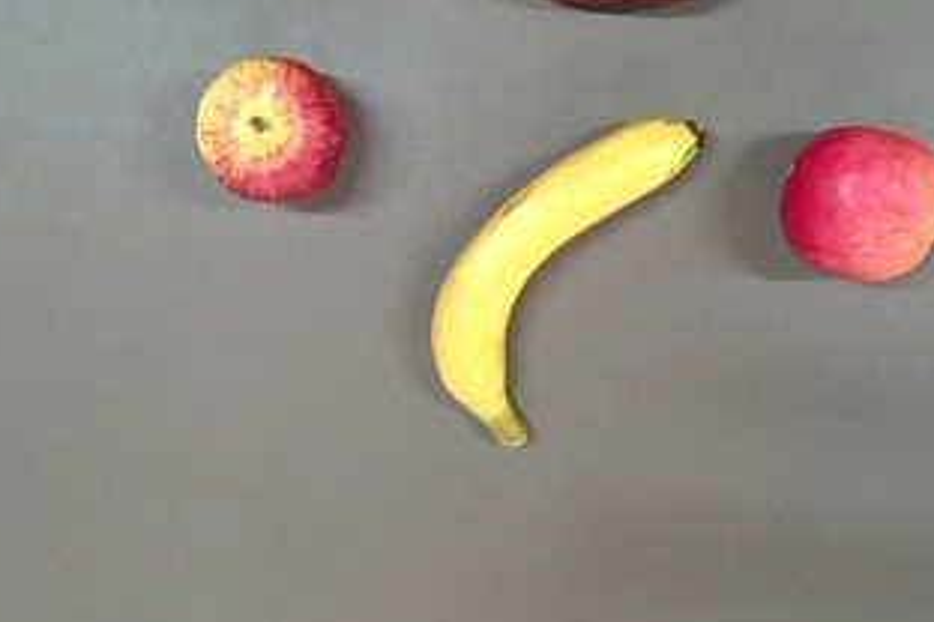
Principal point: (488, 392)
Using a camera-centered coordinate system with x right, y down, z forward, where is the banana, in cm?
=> (1.2, -7.3, 58.4)
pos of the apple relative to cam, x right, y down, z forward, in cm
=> (-10.4, -12.6, 55.5)
